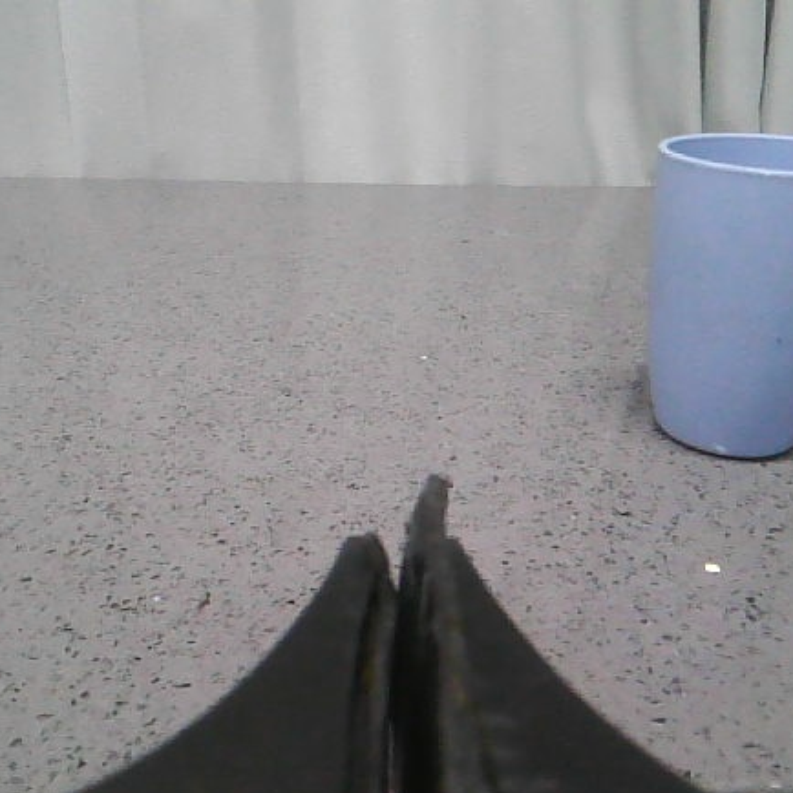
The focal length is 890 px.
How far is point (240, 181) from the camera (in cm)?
76.1
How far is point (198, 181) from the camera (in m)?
0.756
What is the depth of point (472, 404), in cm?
36.9
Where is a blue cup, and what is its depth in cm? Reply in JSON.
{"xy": [768, 289], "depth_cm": 29.2}
